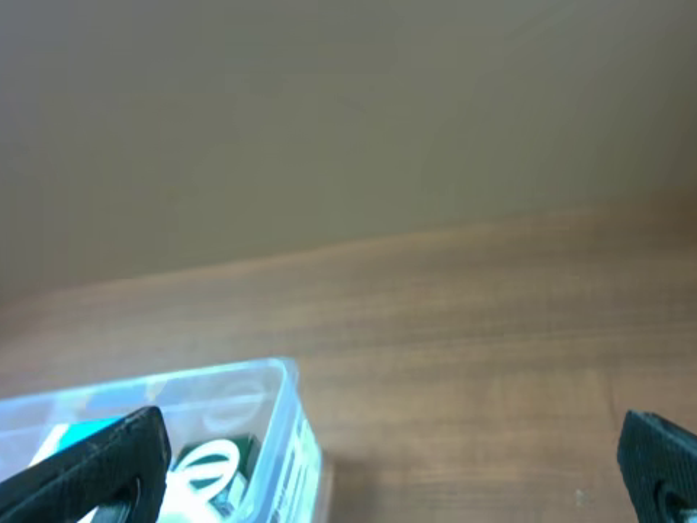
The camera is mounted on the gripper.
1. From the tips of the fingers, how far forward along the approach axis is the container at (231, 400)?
22.5 centimetres
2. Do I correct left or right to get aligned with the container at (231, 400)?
Left
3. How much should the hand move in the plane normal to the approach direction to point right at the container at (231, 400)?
14.3 centimetres to the left, 18.9 centimetres down
